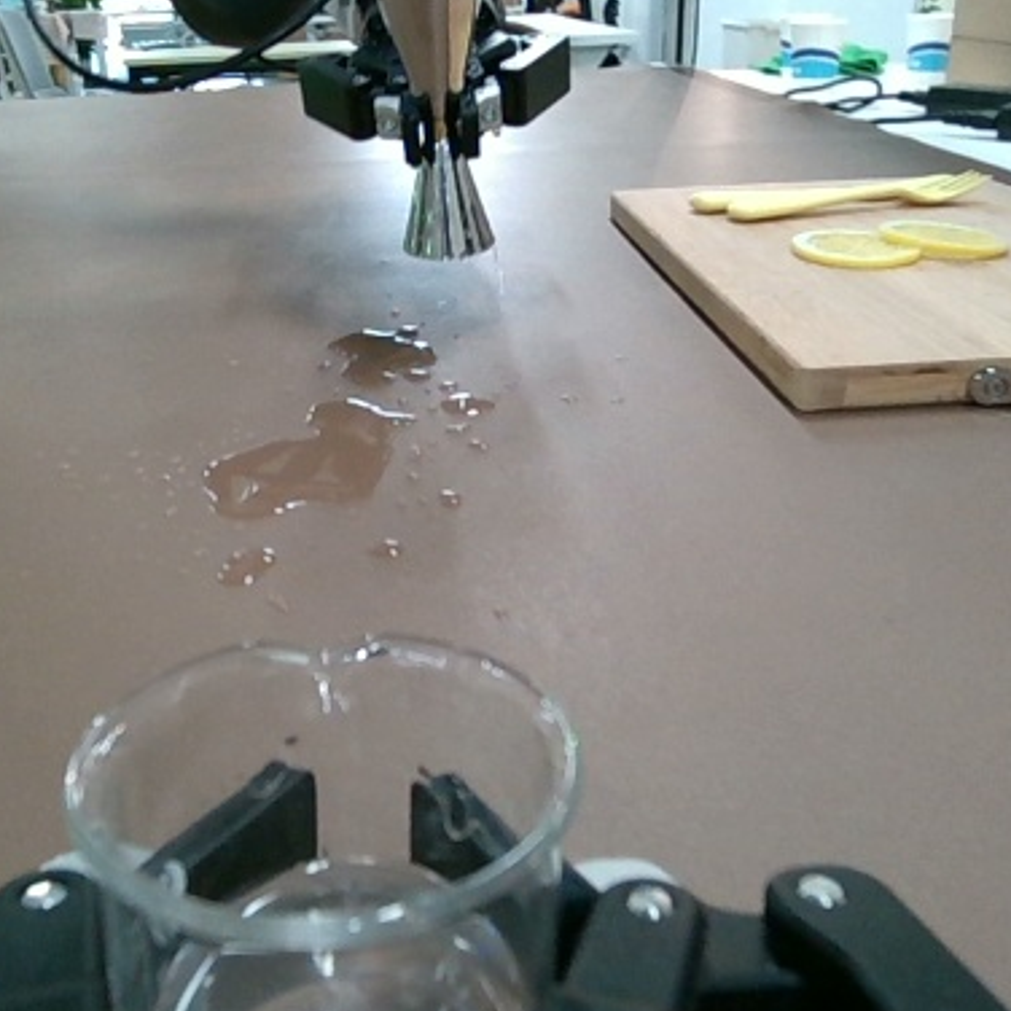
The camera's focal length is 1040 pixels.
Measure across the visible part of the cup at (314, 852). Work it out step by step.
Real size ≈ 5.5 cm
Endpoints: (82, 852), (560, 852)
Size in pixels = 560 - 82 = 478 px
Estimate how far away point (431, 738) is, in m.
0.179
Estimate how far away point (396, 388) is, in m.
0.403
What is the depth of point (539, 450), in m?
0.344
